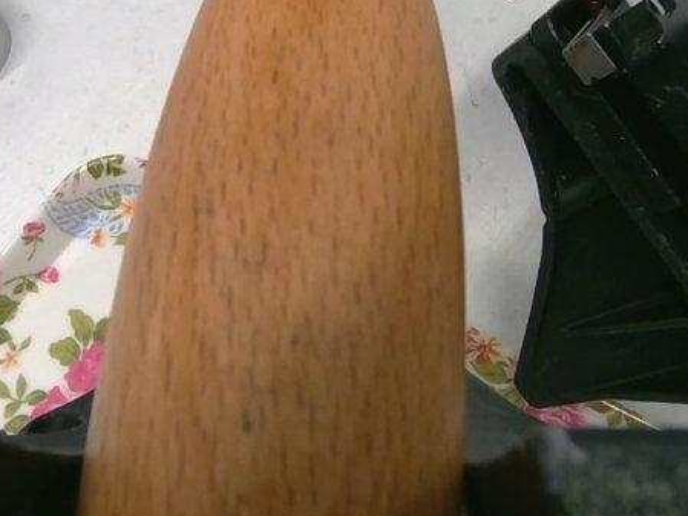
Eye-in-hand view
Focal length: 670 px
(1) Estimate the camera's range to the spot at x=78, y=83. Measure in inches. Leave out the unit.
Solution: 11.4
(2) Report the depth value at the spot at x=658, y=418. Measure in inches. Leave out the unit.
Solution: 8.9
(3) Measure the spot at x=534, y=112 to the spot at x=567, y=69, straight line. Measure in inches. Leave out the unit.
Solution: 0.6
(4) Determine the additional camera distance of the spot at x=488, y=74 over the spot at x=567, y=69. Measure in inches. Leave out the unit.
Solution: 6.1
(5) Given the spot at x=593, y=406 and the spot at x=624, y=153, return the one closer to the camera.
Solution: spot at x=624, y=153
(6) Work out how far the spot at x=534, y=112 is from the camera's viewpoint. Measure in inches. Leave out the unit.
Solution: 5.8
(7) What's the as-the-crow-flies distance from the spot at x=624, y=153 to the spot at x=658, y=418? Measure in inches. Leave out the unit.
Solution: 5.0
